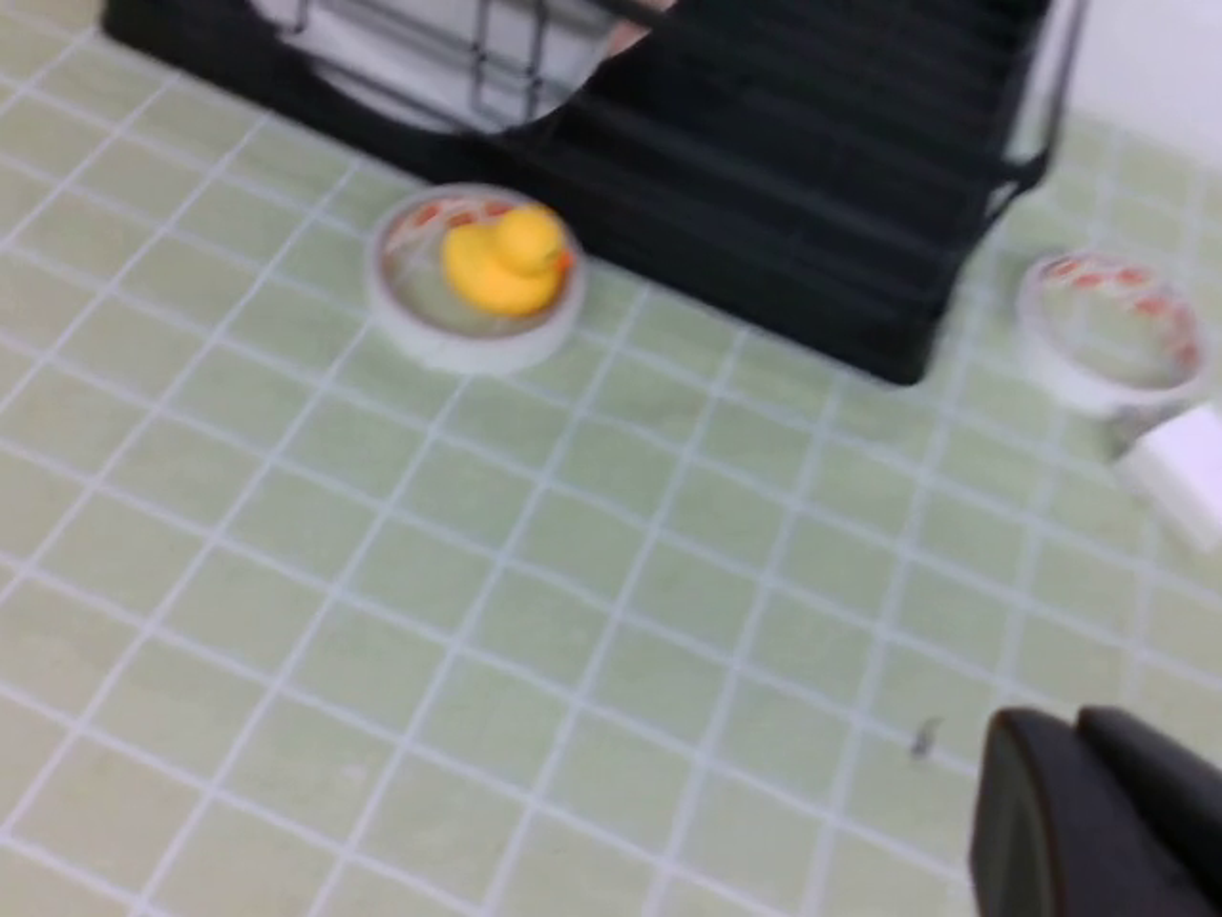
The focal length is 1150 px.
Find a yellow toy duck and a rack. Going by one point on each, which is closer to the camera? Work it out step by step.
Yellow toy duck: at (506, 266), depth ≈ 48.8 cm
Rack: at (791, 161), depth ≈ 56.4 cm
Depths: 48.8 < 56.4
Answer: yellow toy duck
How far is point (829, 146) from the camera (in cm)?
57.9
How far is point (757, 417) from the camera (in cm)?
50.6
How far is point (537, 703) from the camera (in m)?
0.416
